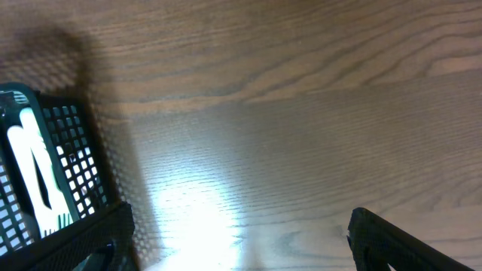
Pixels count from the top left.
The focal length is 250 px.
fingertips to the white fork near (46, 217), forward component along the approach axis only? Use cm. Tell me briefly.
=> 16.2 centimeters more.
How far do I shift left or right to line up with the white fork near (46, 217)? Use cm. Tell me briefly.
=> Probably 24.6 centimeters left.
